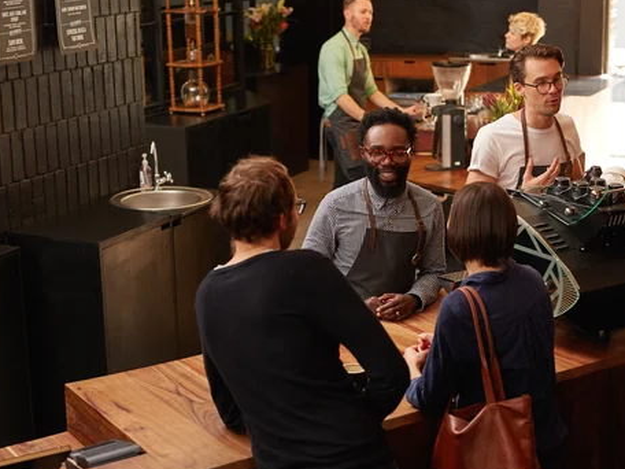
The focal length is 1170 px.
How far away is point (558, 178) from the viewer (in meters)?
3.38

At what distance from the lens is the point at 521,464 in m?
2.63

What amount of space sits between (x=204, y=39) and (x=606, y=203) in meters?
6.00

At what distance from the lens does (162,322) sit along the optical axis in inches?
205

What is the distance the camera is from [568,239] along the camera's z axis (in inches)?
126

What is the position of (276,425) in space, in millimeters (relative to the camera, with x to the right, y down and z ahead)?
(-75, 393, 2413)

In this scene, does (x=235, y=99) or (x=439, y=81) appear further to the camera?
(x=235, y=99)

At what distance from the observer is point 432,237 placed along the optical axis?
3682 mm

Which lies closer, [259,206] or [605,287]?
[259,206]

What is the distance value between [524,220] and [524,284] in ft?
1.88

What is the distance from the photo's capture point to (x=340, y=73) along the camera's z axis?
761 cm

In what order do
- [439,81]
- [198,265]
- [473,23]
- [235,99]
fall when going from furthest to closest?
[473,23] → [235,99] → [439,81] → [198,265]

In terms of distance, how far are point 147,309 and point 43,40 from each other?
1237 mm

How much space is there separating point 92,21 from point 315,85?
19.2 ft

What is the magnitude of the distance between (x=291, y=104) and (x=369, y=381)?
26.1 feet

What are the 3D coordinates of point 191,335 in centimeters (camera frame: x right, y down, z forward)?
(-56, 46, 541)

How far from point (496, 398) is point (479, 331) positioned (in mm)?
166

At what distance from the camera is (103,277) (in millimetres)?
4755

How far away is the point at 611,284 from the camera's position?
3.14 m

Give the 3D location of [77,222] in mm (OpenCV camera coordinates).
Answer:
(-1018, -50, 5089)

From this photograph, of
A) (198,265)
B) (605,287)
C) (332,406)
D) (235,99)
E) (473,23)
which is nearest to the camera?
(332,406)

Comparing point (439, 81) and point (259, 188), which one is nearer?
point (259, 188)

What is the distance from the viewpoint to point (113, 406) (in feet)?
10.0
